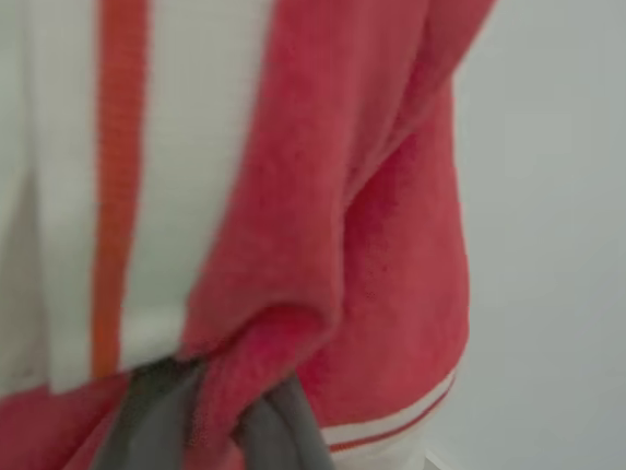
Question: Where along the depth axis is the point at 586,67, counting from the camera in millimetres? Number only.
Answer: 546

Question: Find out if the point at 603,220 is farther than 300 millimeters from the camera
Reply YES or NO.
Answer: YES

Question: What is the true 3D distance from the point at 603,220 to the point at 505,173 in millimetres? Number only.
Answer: 105

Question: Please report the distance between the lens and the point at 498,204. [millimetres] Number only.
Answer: 629

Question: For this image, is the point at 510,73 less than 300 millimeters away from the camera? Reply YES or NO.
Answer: NO

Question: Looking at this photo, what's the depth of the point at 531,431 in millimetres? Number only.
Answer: 657

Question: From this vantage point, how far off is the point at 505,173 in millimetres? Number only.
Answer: 617

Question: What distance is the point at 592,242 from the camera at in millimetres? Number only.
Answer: 573

